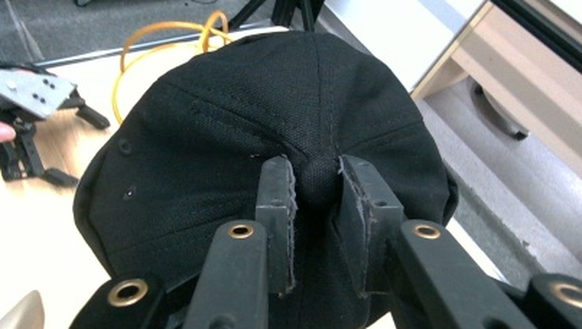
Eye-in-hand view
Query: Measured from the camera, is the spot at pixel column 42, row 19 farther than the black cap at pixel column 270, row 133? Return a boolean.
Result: True
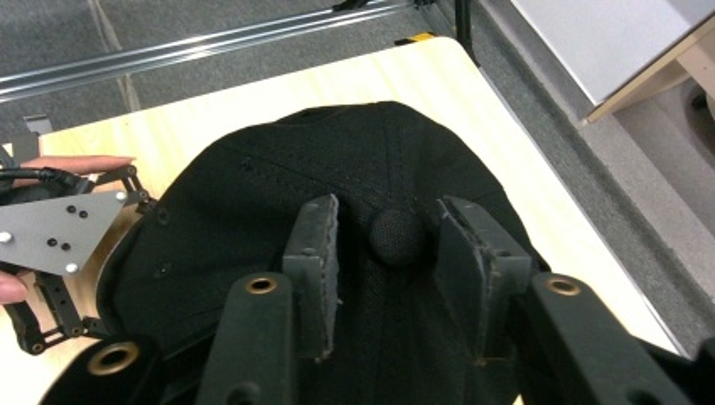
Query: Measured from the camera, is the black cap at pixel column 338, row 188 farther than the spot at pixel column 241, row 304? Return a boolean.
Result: True
